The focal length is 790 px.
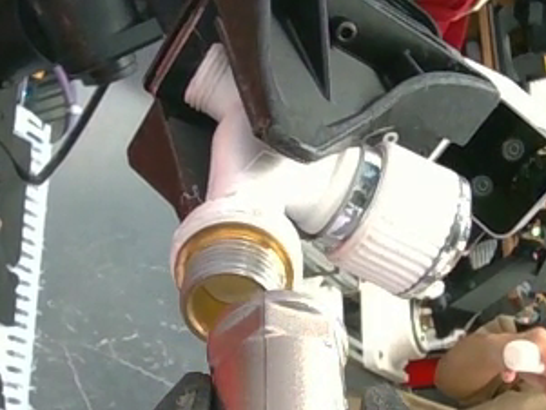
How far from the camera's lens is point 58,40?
51.5cm

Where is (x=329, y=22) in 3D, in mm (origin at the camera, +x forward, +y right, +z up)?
(238, 17, 53)

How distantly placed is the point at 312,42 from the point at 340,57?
14 mm

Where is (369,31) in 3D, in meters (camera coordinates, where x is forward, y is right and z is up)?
(0.244, 0.029, 0.052)

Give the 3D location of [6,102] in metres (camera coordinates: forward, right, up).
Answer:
(0.589, -0.197, 0.074)

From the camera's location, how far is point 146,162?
0.240m

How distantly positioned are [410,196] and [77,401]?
0.470 meters

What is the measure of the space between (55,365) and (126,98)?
0.900 ft

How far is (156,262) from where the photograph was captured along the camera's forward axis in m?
0.741

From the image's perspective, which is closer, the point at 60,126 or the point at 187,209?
the point at 187,209

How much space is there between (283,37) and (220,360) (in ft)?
0.364

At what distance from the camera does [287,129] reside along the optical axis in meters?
0.179

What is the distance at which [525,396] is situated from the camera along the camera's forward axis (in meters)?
1.019

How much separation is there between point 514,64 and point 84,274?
10.078ft

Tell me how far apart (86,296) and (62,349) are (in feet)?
0.180

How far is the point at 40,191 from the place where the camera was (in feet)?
2.023

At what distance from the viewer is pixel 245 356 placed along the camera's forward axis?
127 mm

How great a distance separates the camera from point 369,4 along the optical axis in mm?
241

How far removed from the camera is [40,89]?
0.632 metres
